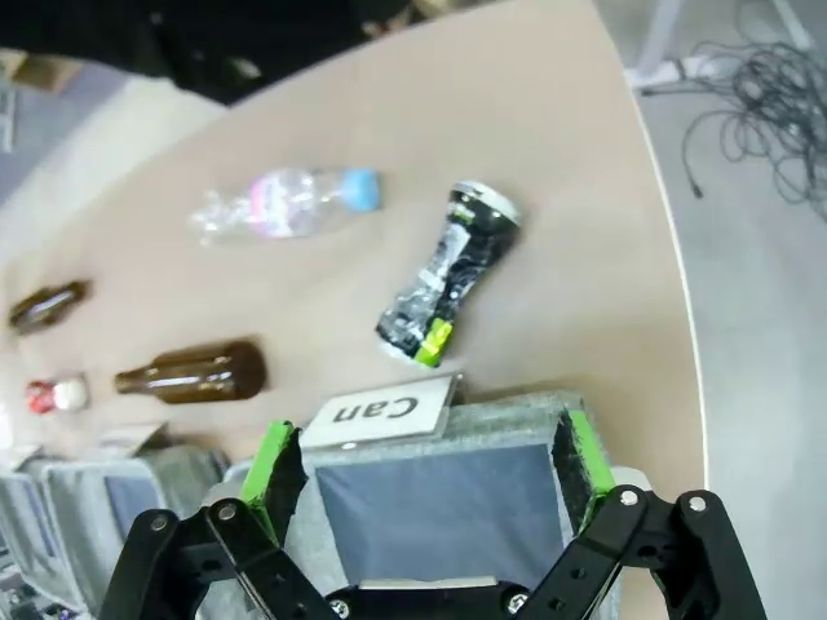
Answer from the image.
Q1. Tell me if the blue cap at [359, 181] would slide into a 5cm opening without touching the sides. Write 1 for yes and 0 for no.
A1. 1

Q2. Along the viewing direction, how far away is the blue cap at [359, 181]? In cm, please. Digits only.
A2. 33.8

